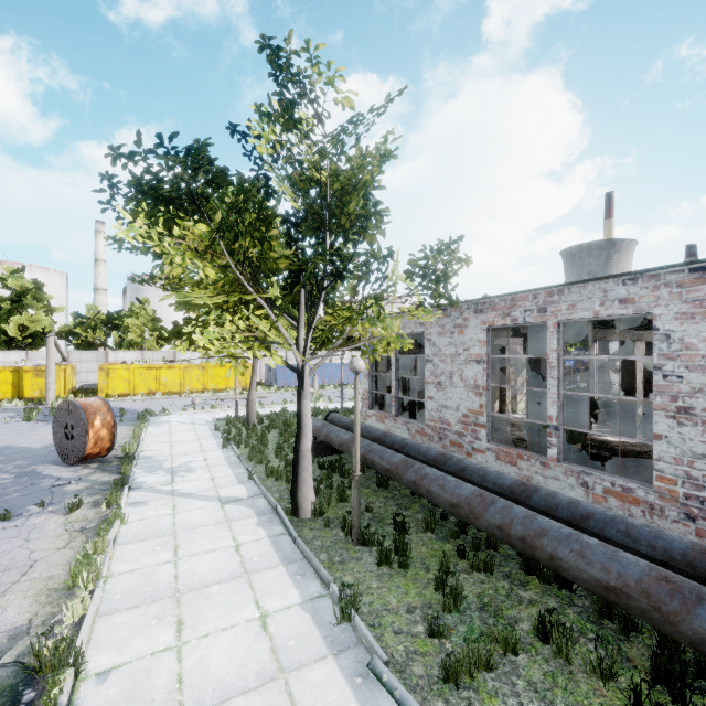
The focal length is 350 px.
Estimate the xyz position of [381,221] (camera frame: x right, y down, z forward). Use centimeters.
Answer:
(46, -213, 571)

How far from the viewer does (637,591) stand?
3.64m

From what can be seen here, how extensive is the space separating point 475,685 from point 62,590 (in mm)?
5768

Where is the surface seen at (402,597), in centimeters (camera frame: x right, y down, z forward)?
(72, 357, 515)

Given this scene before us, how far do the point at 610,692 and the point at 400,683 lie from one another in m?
2.19

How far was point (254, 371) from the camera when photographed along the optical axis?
16.6 meters

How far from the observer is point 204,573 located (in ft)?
18.8

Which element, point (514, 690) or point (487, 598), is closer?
point (514, 690)

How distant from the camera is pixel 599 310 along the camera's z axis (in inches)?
277

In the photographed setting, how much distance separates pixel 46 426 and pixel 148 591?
662 inches

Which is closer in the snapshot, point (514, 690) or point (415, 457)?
point (514, 690)

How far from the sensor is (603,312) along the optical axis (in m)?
6.97

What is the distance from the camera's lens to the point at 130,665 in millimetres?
4031

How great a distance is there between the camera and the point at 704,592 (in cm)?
335

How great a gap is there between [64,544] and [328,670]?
5.74m

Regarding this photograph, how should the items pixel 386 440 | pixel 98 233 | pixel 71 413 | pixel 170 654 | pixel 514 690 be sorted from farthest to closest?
pixel 98 233
pixel 71 413
pixel 386 440
pixel 170 654
pixel 514 690

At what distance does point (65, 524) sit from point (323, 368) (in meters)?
29.3

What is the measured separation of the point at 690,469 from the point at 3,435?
75.1 ft

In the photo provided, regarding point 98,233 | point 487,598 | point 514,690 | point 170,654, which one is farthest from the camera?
point 98,233

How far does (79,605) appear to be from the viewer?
476 cm

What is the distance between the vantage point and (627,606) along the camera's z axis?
12.2 ft

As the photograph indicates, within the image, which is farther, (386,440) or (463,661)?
(386,440)

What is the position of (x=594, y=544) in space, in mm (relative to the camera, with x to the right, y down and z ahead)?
(2867, 2277, 4199)
